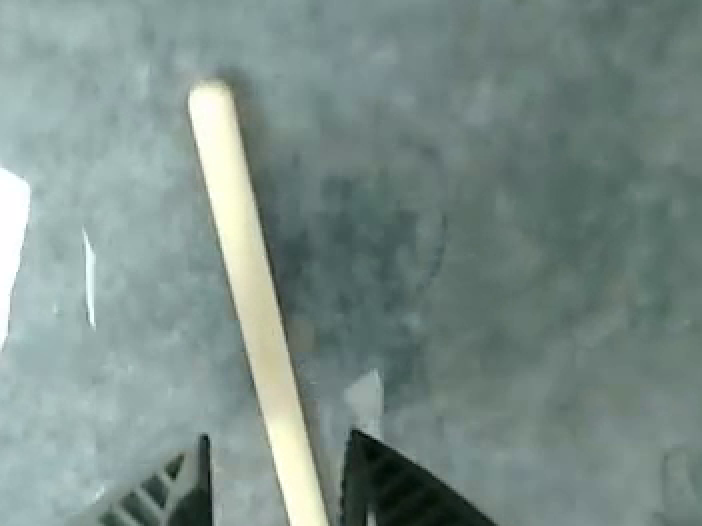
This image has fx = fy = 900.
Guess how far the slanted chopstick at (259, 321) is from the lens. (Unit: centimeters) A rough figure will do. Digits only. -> 13
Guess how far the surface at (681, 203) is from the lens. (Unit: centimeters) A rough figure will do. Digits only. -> 13
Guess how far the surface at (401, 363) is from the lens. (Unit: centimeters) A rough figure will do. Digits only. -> 14
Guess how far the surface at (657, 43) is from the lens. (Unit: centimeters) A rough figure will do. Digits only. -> 13
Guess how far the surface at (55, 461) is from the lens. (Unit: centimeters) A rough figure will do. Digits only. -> 14
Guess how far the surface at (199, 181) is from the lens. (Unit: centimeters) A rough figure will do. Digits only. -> 12
